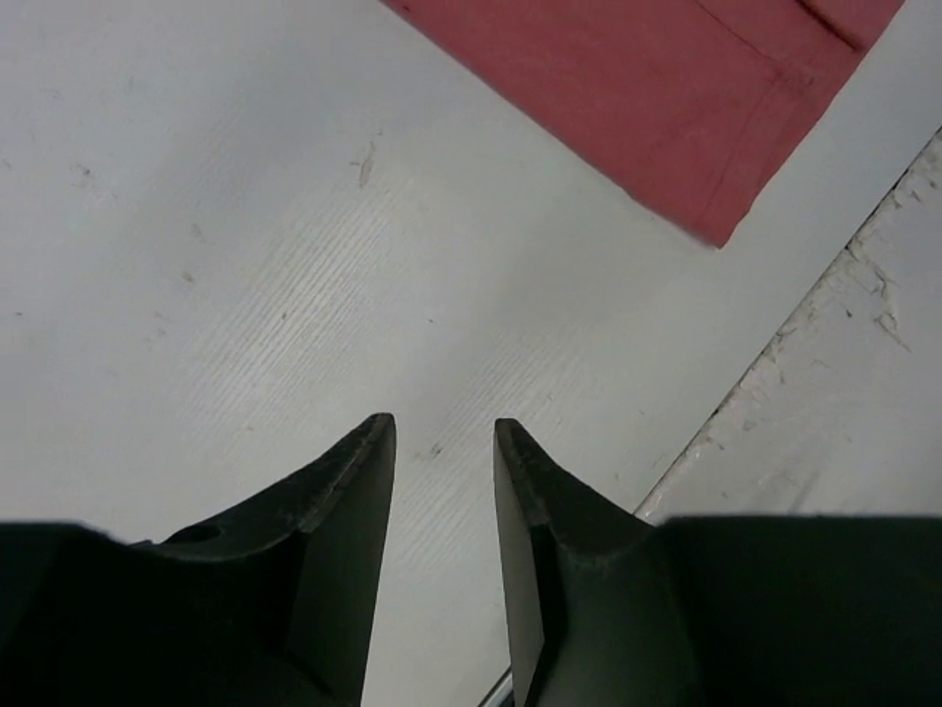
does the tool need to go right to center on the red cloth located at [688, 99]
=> yes
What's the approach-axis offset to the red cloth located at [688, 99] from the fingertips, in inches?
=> 11.6 inches
